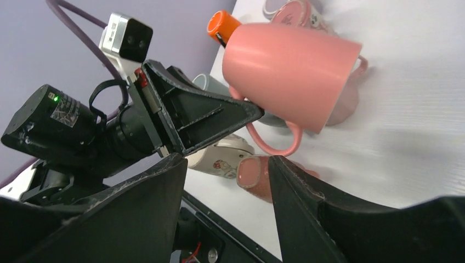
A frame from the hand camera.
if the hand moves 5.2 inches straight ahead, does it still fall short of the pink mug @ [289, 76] No.
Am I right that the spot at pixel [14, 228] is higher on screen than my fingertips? No.
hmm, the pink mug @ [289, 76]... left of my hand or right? right
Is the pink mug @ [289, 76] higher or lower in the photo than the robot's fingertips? Higher.
